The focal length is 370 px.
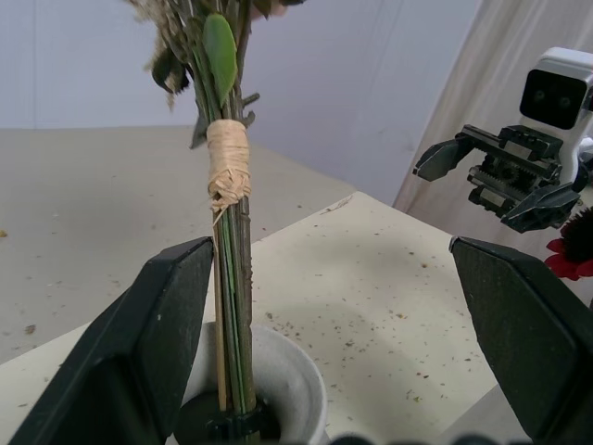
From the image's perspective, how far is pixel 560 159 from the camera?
25.5 cm

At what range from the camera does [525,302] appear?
7.1 centimetres

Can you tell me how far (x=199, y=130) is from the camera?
128 mm

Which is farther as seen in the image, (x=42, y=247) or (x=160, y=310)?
(x=42, y=247)

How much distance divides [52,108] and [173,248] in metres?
0.60

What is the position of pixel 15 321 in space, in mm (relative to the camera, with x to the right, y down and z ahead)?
(-194, 67, 248)

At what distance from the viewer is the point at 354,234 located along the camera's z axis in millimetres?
562

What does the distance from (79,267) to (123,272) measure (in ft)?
0.12

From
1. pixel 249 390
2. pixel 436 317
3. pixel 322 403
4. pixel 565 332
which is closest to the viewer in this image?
pixel 565 332

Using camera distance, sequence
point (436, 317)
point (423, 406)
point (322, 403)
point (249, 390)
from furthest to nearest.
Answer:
point (436, 317) > point (423, 406) > point (322, 403) > point (249, 390)

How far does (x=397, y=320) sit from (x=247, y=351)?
293 mm

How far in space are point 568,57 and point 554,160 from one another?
2.68 inches

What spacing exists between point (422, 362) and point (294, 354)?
218mm

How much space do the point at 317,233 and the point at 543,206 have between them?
0.34m

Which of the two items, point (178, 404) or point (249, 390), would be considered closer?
point (178, 404)

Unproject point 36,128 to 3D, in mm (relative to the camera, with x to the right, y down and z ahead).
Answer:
(-395, -147, 545)

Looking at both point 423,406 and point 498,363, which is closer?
point 498,363

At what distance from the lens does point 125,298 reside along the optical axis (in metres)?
0.07

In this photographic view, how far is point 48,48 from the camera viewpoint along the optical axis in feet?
1.68

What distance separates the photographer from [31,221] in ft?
1.16

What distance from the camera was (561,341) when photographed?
0.06 m

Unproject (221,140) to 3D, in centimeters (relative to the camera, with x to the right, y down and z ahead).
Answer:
(-2.3, -2.6, 11.3)

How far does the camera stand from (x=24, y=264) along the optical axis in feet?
0.98
